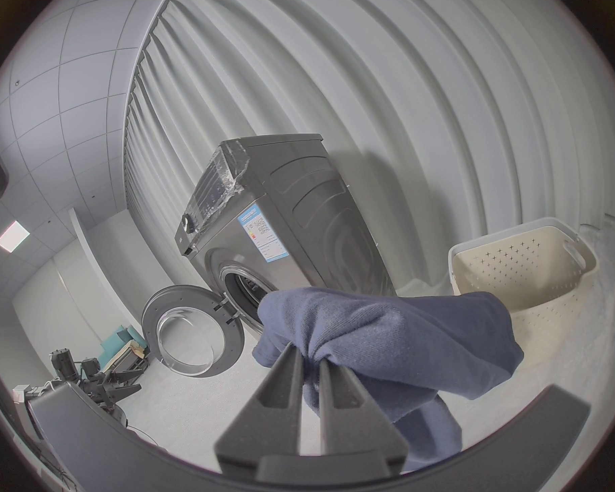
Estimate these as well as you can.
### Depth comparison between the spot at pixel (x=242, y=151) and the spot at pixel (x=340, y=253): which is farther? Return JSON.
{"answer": "spot at pixel (x=340, y=253)"}

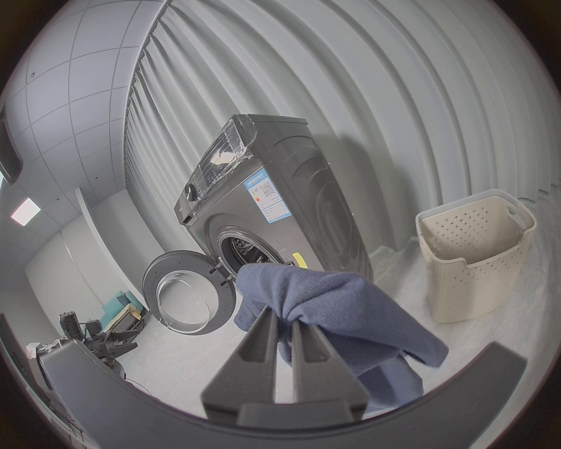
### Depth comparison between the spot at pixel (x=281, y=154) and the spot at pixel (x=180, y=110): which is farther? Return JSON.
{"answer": "spot at pixel (x=180, y=110)"}

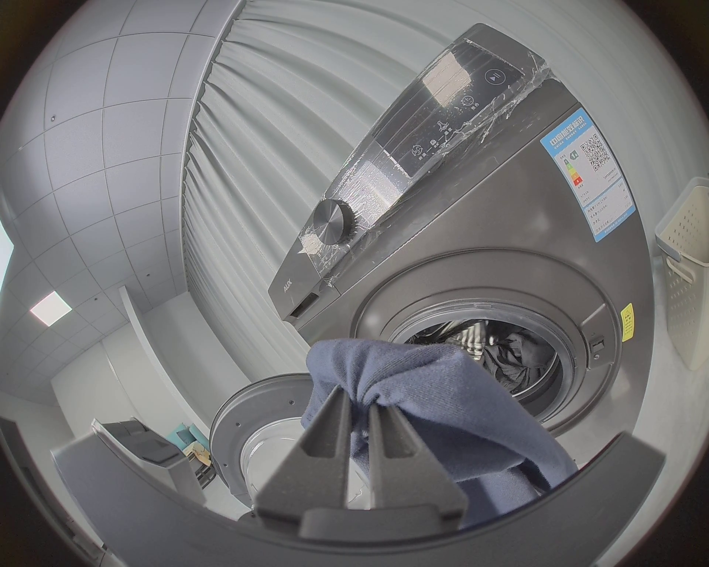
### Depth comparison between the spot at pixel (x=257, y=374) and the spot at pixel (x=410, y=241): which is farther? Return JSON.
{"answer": "spot at pixel (x=257, y=374)"}

